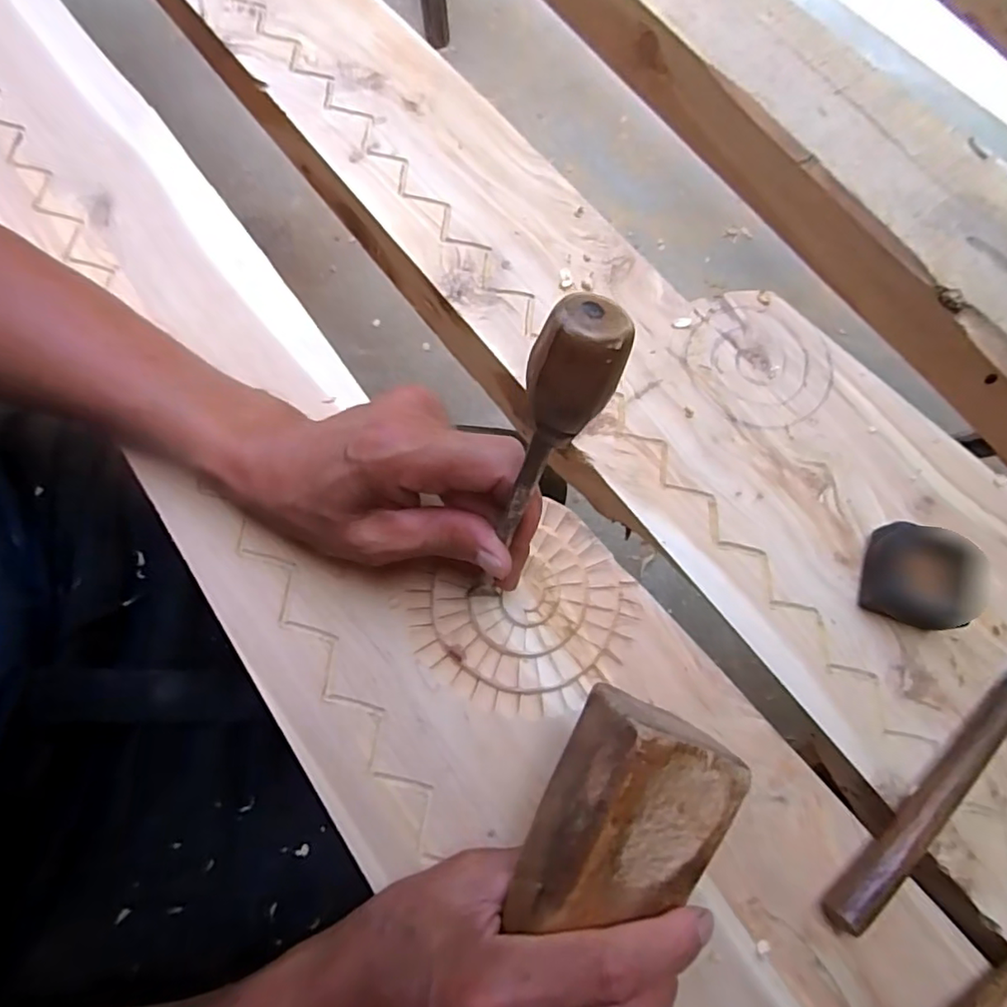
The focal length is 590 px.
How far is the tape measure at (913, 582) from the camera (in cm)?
32.4
